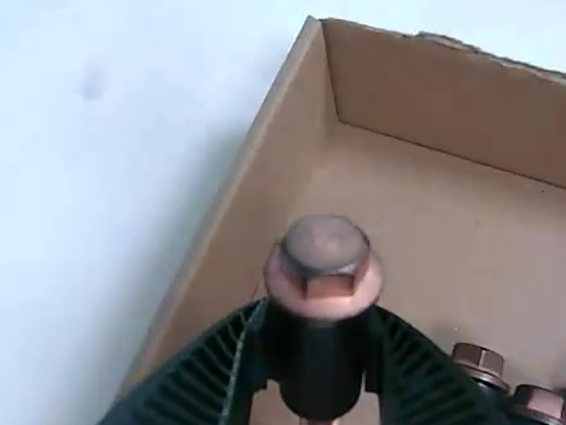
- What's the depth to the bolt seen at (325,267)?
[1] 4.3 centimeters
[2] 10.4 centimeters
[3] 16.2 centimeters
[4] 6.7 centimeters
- [2] 10.4 centimeters
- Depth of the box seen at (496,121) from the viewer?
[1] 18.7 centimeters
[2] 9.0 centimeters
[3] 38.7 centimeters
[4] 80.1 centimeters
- [1] 18.7 centimeters
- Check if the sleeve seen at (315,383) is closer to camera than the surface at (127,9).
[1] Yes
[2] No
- [1] Yes
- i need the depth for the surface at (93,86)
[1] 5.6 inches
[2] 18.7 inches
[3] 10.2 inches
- [3] 10.2 inches
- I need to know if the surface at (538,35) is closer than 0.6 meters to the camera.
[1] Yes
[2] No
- [1] Yes
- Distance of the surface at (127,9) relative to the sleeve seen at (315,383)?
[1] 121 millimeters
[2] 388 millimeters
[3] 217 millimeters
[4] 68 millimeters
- [3] 217 millimeters
